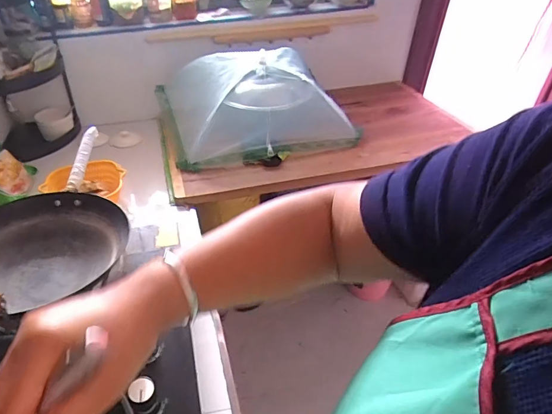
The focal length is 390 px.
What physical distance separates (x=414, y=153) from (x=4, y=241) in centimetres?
115.3

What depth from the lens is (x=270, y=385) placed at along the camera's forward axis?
2.003 feet

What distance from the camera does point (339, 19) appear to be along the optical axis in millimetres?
1528

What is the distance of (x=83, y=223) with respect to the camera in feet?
2.369

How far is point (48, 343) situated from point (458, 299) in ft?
0.762

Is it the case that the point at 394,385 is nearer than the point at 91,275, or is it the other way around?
the point at 394,385

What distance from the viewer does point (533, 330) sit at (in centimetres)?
18.7

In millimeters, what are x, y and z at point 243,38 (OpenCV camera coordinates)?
(-128, -625, 1448)

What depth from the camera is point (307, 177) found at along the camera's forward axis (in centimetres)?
116.2

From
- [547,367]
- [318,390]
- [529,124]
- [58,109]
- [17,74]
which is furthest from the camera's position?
[58,109]

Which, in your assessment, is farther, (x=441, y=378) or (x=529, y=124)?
(x=529, y=124)

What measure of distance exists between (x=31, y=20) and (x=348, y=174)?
1.159 metres

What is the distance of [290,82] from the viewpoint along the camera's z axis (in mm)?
1308

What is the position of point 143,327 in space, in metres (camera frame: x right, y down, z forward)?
(-0.089, 0.081, 0.247)

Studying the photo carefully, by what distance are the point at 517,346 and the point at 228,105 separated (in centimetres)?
120.2

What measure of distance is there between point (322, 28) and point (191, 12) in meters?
0.504

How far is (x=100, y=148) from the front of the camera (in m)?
1.371

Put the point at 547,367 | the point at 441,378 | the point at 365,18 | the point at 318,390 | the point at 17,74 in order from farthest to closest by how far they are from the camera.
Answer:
the point at 365,18, the point at 17,74, the point at 318,390, the point at 441,378, the point at 547,367

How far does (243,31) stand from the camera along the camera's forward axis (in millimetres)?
1447

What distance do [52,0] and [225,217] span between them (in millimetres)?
964

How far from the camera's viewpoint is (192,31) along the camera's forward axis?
1.393 m

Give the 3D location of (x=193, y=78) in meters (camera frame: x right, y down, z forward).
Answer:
(-0.286, -0.439, 1.308)

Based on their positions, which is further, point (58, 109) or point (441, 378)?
point (58, 109)
